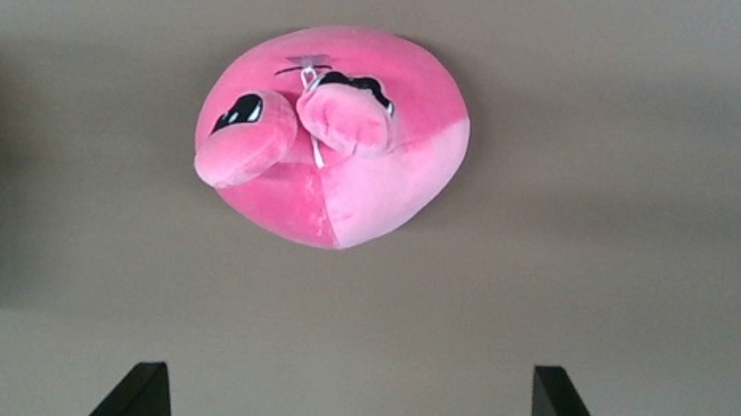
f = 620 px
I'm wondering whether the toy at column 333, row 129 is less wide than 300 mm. yes
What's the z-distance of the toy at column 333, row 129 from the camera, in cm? 31.6
